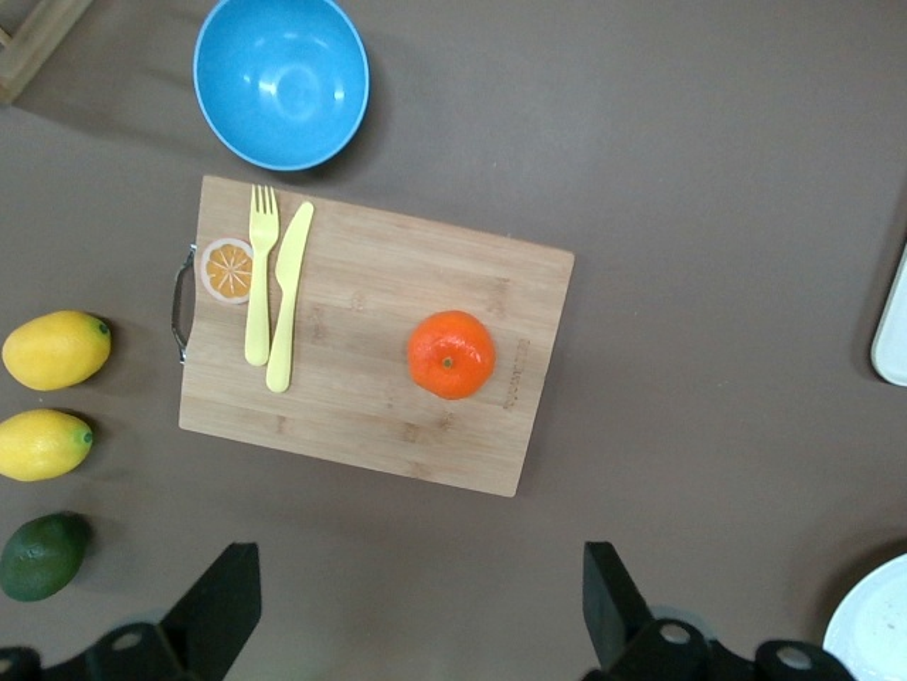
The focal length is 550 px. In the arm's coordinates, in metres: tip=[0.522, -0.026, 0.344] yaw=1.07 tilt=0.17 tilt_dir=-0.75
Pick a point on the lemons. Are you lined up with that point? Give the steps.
Lemons: pixel (53, 351)
Going straight down, the gripper lands at: (459, 335)
Gap right in the picture ≈ -0.340 m
Gap up in the picture ≈ -0.010 m
Picture right, in the arm's axes = (cos(yaw), sin(yaw)) = (cos(1.07), sin(1.07)) = (0.480, 0.877)
Picture up, in the arm's axes = (-sin(yaw), cos(yaw)) = (-0.877, 0.480)
Move = gap right × picture right + gap up × picture up = -0.340 × (0.480, 0.877) + (-0.010) × (-0.877, 0.480) = (-0.154, -0.303) m
Goal = tip + move = (0.522, -0.026) + (-0.154, -0.303) = (0.368, -0.329) m
Distance to move = √((-0.154)² + (-0.303)²) = 0.340 m
Lined up (within 0.02 m)? 0.340 ≥ 0.02, so no
